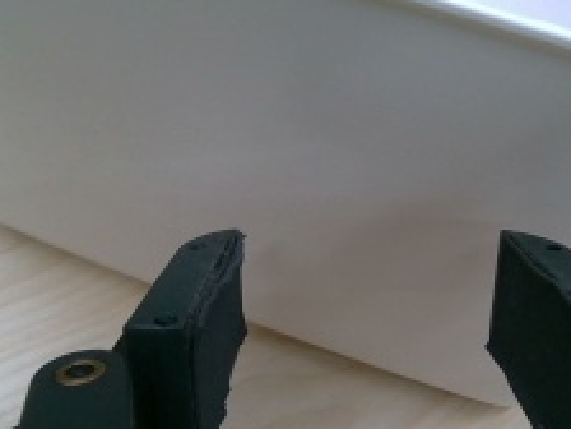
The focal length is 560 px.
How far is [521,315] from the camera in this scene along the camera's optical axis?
0.090m

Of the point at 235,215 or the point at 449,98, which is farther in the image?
the point at 235,215

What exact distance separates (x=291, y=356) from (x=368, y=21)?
14.2cm

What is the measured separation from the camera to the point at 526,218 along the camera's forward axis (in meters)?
0.095

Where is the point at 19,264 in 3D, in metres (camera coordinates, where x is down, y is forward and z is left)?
(0.019, 0.212, 0.099)

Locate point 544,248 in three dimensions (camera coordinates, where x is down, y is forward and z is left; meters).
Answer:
(0.006, 0.090, -0.043)

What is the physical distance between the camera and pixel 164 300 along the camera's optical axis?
0.266 feet

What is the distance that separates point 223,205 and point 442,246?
5.5 cm

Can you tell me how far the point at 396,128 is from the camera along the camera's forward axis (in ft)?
0.299

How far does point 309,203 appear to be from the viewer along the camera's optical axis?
0.399 ft

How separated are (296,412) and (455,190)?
11.8 cm

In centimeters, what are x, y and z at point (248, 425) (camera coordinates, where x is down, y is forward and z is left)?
(7.1, 18.3, 1.2)

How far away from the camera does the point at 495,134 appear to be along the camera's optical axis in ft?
0.281

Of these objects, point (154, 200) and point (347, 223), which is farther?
point (154, 200)

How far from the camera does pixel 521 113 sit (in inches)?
3.20

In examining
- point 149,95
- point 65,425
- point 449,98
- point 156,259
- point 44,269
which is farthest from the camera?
point 44,269

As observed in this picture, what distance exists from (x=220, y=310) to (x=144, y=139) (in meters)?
0.055

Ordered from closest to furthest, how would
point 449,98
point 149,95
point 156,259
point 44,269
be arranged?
point 449,98, point 149,95, point 156,259, point 44,269

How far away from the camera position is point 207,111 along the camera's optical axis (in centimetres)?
10.5

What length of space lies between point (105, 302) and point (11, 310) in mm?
32

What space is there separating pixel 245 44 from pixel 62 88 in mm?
53

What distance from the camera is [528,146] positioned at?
0.085 meters
